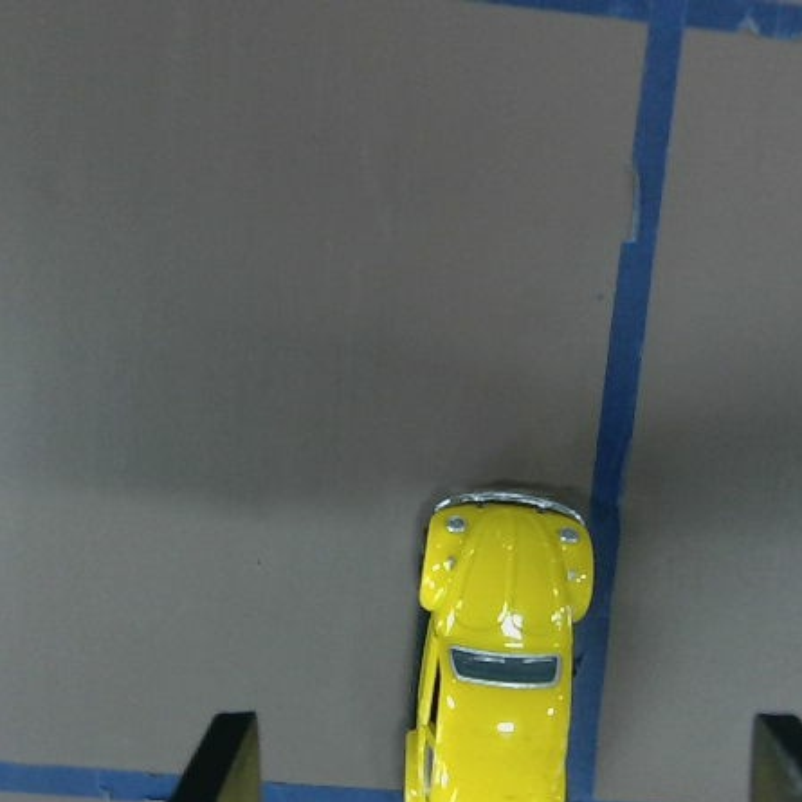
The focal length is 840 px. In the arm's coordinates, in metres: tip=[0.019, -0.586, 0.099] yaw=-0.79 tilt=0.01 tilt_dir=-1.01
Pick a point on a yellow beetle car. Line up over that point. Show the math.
Yellow beetle car: at (509, 559)
Spot straight below the gripper: (482, 629)
Offset right in the image ≈ 0.008 m
Offset up in the image ≈ 0.017 m
Image right, in the arm's axes = (cos(yaw), sin(yaw)) = (cos(-0.79), sin(-0.79)) = (0.704, -0.710)
Image up, in the arm's axes = (-sin(yaw), cos(yaw)) = (0.710, 0.704)
Move = offset right × image right + offset up × image up = 0.008 × (0.704, -0.710) + 0.017 × (0.710, 0.704) = (0.018, 0.006) m
Target = tip + move = (0.019, -0.586) + (0.018, 0.006) = (0.037, -0.580) m
Distance to move = √(0.018² + 0.006²) = 0.019 m
Lined up to begin with (within 0.02 m)? 0.019 < 0.02, so yes
